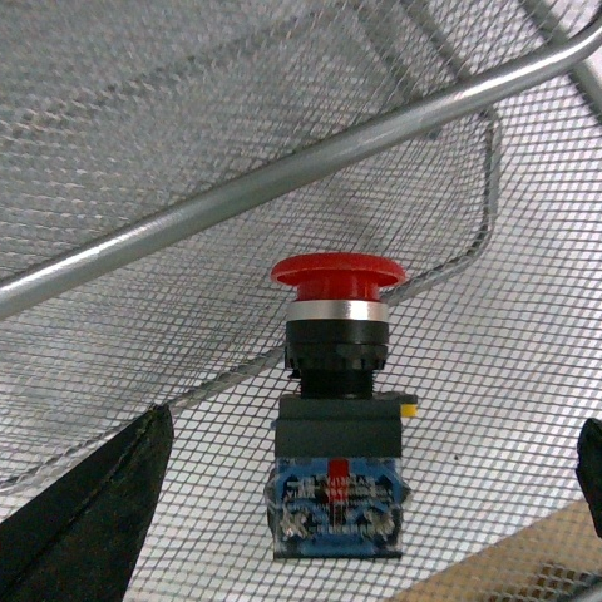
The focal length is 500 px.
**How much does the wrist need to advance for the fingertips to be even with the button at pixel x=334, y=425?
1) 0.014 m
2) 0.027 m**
1

